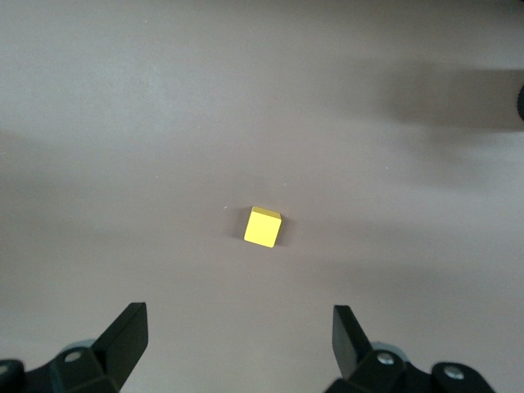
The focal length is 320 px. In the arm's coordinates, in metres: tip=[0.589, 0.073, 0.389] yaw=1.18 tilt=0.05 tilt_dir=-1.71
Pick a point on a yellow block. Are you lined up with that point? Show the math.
Yellow block: at (264, 221)
Spot straight below the gripper: (267, 202)
Gap right in the image: about -0.002 m
Gap up in the image: about -0.024 m
Image right, in the arm's axes = (cos(yaw), sin(yaw)) = (cos(1.18), sin(1.18)) = (0.381, 0.925)
Image up, in the arm's axes = (-sin(yaw), cos(yaw)) = (-0.925, 0.381)
Move = gap right * image right + gap up * image up = -0.002 * (0.381, 0.925) + (-0.024) * (-0.925, 0.381) = (0.021, -0.011) m
Target = tip + move = (0.589, 0.073) + (0.021, -0.011) = (0.610, 0.062) m
Distance to move = sqrt(0.021^2 + (-0.011)^2) = 0.024 m
Lined up (within 0.02 m)? 0.024 >= 0.02, so no
